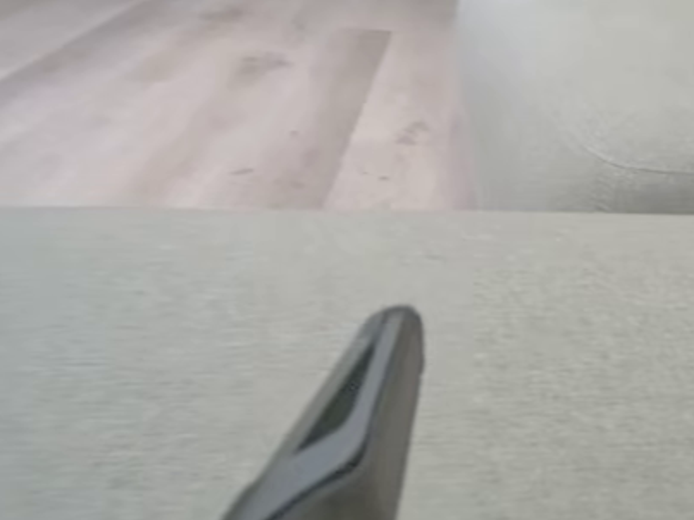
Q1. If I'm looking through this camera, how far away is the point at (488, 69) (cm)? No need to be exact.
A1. Roughly 102cm.

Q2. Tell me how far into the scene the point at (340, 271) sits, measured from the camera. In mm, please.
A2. Roughly 372mm.

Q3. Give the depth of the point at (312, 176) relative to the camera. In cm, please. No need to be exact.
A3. Roughly 145cm.

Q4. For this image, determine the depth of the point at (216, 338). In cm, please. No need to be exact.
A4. Roughly 33cm.

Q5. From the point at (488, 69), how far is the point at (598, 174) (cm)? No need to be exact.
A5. Roughly 44cm.

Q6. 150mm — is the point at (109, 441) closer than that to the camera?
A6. No.

